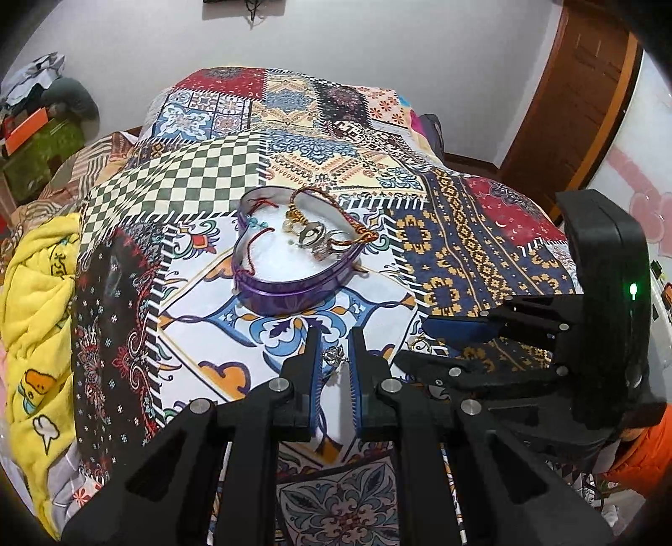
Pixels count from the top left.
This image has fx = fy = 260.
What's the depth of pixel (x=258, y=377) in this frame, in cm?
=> 13.1 cm
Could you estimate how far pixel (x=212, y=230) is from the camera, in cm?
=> 19.5 cm
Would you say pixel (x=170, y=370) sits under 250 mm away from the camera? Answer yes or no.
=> yes
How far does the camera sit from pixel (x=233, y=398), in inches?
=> 4.8 in
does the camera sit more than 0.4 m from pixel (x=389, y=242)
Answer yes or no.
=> no
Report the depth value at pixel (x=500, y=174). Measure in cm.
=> 179.6 cm
